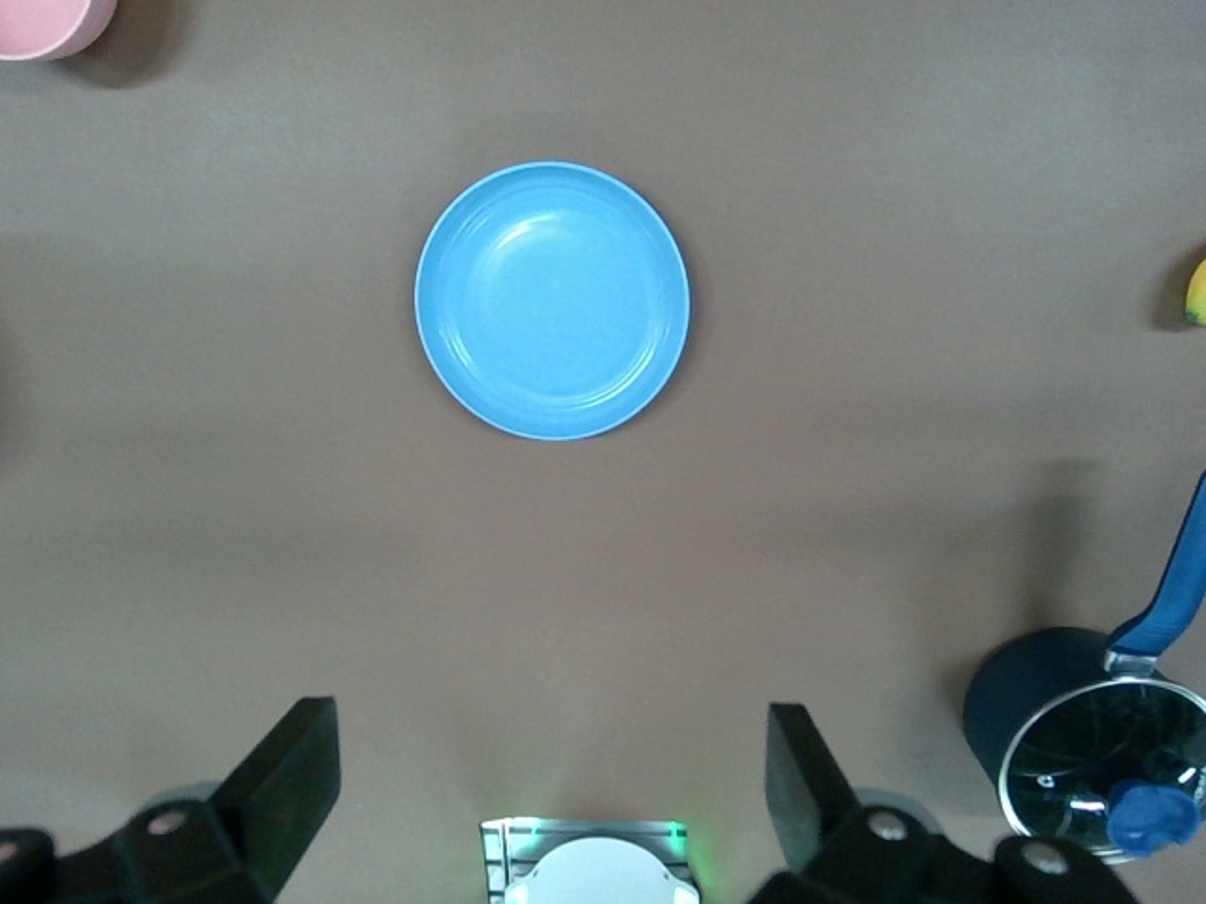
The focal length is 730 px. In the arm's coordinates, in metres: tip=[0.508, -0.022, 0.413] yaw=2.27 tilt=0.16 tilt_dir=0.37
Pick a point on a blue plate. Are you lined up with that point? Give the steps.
Blue plate: at (551, 287)
Going straight down, the gripper lands at: (615, 391)
Gap right in the picture: about -0.047 m
Gap up in the picture: about 0.078 m
Picture right, in the arm's axes = (cos(yaw), sin(yaw)) = (cos(2.27), sin(2.27)) = (-0.644, 0.765)
Picture up, in the arm's axes = (-sin(yaw), cos(yaw)) = (-0.765, -0.644)
Move = gap right * picture right + gap up * picture up = -0.047 * (-0.644, 0.765) + 0.078 * (-0.765, -0.644) = (-0.029, -0.086) m
Goal = tip + move = (0.508, -0.022) + (-0.029, -0.086) = (0.479, -0.108) m
Distance to move = sqrt((-0.029)^2 + (-0.086)^2) = 0.091 m
Lined up (within 0.02 m)? 0.091 >= 0.02, so no
